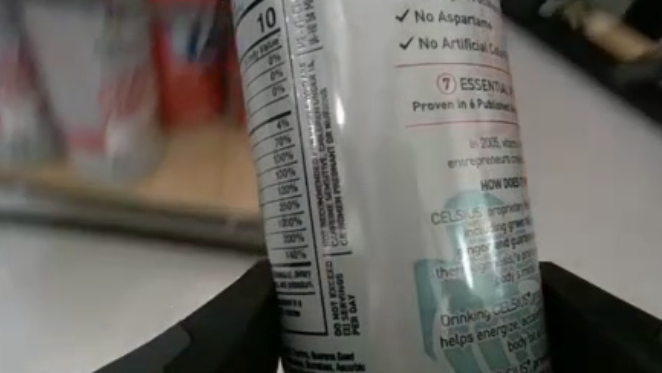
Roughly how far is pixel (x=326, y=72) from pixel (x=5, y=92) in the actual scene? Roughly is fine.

~257 mm.

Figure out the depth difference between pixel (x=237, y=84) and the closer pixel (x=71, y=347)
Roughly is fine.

~48 mm.

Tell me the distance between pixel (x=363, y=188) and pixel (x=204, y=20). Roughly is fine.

~237 mm.

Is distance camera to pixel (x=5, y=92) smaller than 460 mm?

Yes.

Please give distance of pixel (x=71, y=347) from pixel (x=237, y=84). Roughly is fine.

~191 mm.

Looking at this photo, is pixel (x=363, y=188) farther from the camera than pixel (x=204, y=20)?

No.

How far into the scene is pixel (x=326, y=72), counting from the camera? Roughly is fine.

~78 mm.

